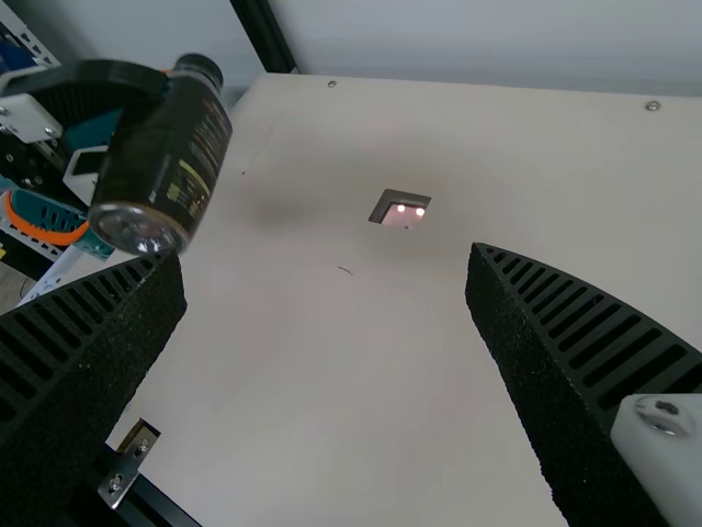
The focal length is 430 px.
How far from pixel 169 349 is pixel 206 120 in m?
0.322

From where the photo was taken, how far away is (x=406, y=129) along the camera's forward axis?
1.911 ft

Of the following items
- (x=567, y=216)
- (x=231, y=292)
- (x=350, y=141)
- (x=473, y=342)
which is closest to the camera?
(x=473, y=342)

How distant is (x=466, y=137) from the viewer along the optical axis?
21.20 inches

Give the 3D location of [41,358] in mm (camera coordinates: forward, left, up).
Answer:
(74, 54, -17)

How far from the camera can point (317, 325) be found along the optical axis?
464 mm

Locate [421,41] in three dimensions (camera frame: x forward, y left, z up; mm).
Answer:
(627, -102, 324)

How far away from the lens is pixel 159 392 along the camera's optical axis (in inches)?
18.98

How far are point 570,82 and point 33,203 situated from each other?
0.875 metres

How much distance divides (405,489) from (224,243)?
1.236ft

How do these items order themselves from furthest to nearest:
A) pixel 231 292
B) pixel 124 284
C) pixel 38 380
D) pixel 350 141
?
pixel 350 141 → pixel 231 292 → pixel 124 284 → pixel 38 380

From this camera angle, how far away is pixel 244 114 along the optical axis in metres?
0.732

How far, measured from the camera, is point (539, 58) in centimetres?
56.1

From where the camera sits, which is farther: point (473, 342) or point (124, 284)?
point (473, 342)

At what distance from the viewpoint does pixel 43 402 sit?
0.068 m

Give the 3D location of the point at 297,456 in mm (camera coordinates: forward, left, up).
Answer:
(397, 50, -179)

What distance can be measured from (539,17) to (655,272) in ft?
1.121

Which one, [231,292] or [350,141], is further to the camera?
[350,141]

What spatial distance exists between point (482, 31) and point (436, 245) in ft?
1.040

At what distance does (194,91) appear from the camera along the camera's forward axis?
28.6 centimetres

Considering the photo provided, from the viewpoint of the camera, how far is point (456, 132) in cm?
55.0

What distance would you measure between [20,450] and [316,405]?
37.0cm

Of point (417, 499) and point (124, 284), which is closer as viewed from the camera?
point (124, 284)
